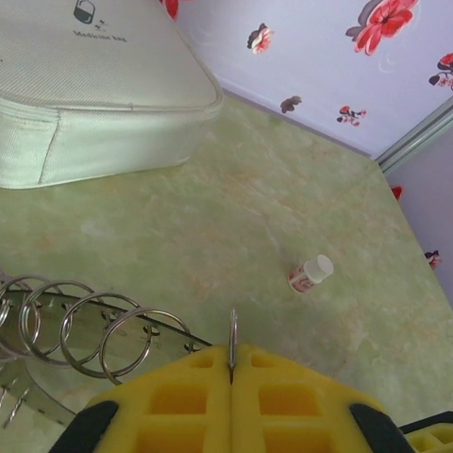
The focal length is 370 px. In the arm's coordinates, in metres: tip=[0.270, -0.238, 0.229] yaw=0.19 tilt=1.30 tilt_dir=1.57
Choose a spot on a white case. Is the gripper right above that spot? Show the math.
White case: at (56, 92)
Going straight down, the gripper lands: below the image
Error right in the image ≈ -0.085 m
Error up in the image ≈ 0.216 m
Image right, in the arm's axes = (cos(yaw), sin(yaw)) = (cos(0.19), sin(0.19)) = (0.982, 0.189)
Image up, in the arm's axes = (-sin(yaw), cos(yaw)) = (-0.189, 0.982)
Move = error right × image right + error up × image up = -0.085 × (0.982, 0.189) + 0.216 × (-0.189, 0.982) = (-0.124, 0.196) m
Goal = tip + move = (0.270, -0.238) + (-0.124, 0.196) = (0.146, -0.042) m
Distance to move = √((-0.124)² + 0.196²) = 0.232 m
Lined up (within 0.02 m)? 0.232 ≥ 0.02, so no
